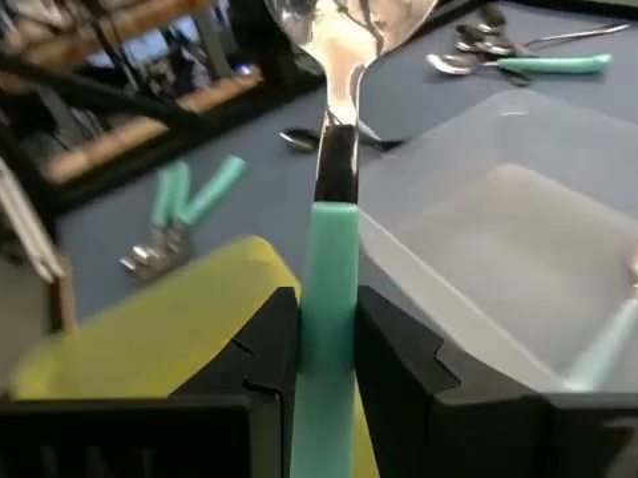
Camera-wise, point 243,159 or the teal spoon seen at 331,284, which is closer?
The teal spoon seen at 331,284
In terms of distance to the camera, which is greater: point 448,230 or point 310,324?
Point 448,230
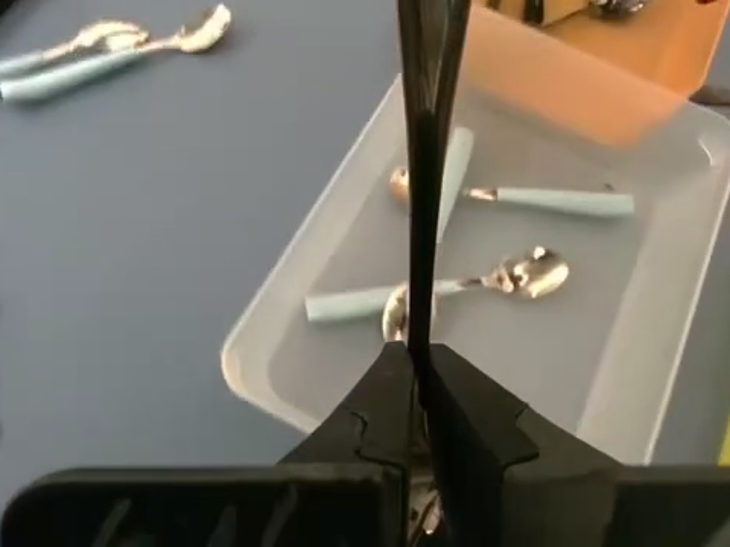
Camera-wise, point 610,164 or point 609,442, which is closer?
Point 609,442
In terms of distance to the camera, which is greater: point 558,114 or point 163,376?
Point 558,114
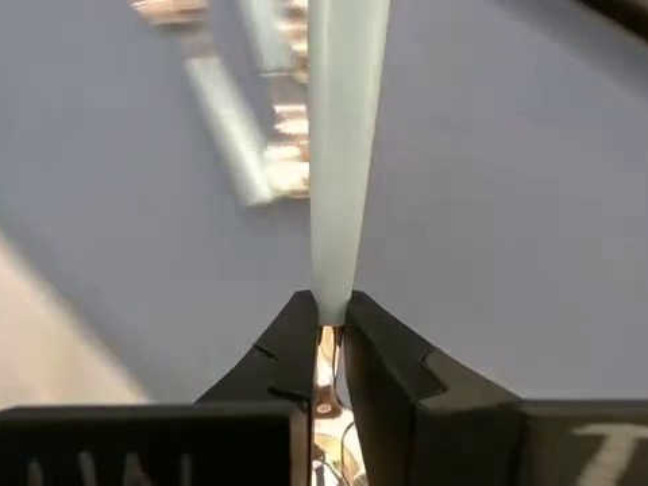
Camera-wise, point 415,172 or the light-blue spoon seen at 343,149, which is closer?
The light-blue spoon seen at 343,149
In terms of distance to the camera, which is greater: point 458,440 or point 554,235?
Point 554,235
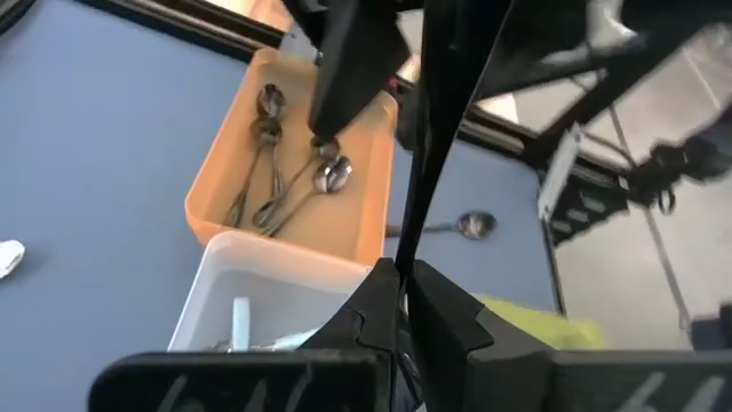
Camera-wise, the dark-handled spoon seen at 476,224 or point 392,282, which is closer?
Point 392,282
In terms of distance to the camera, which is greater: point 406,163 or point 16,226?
Point 406,163
